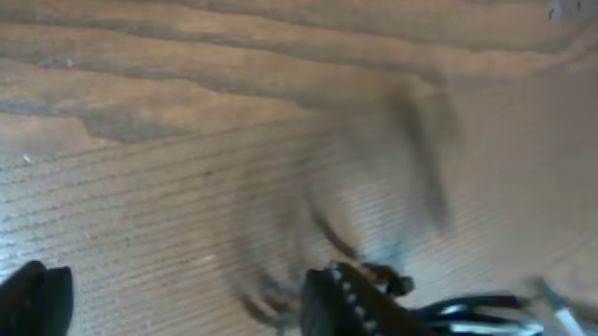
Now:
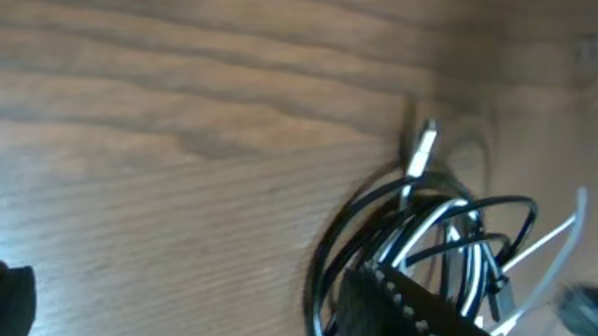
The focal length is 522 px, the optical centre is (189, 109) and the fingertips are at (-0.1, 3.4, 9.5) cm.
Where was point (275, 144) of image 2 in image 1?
[204, 123]
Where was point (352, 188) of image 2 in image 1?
[303, 168]
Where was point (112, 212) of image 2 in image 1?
[12, 204]
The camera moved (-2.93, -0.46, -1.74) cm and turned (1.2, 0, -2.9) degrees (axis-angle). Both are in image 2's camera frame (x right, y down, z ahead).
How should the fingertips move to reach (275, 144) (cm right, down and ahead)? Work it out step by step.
Same point in image 1: (204, 123)
Lens distortion: small
Corrected for the turn = (204, 123) rotated by (-1.2, 0, 2.9) degrees = (203, 135)
Shift in x = 203 - 275 = -72 px
Pixels from centre = 203 - 189 = 14 px
Depth = (focal length × move right - pixels from centre × move ahead) / shift = (522 × (-2.93) - 14 × (-1.74)) / (-72) = (-1529.46 - (-24.36)) / (-72) = -1505.1 / (-72) = 20.9 cm
Right of the camera = (x - centre x) × depth / focal length = (275 - 189) × 20.9 / 522 = 3.4 cm
Down from the camera = (y - centre y) × depth / focal length = (144 - 109) × 20.9 / 522 = 1.4 cm
From the fingertips = (right, down, depth) - fingertips = (3.4, 1.4, 20.9) - (-0.1, 3.4, 9.5) = (3.5, -2.0, 11.4) cm
If I closed now, would that point be between the fingertips? no
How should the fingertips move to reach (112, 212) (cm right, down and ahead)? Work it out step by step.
Same point in image 1: (12, 204)
Lens distortion: small
Corrected for the turn = (12, 204) rotated by (-1.2, 0, 2.9) degrees = (6, 206)
Shift in x = 6 - 112 = -106 px
Pixels from centre = 6 - 189 = -183 px
Depth = (focal length × move right - pixels from centre × move ahead) / shift = (522 × (-2.93) - (-183) × (-1.74)) / (-106) = (-1529.46 - 318.42) / (-106) = -1847.88 / (-106) = 17.4 cm
Right of the camera = (x - centre x) × depth / focal length = (112 - 189) × 17.4 / 522 = -2.6 cm
Down from the camera = (y - centre y) × depth / focal length = (212 - 109) × 17.4 / 522 = 3.4 cm
From the fingertips = (right, down, depth) - fingertips = (-2.6, 3.4, 17.4) - (-0.1, 3.4, 9.5) = (-2.5, 0.0, 7.9) cm
If I closed now, would that point be between the fingertips? no
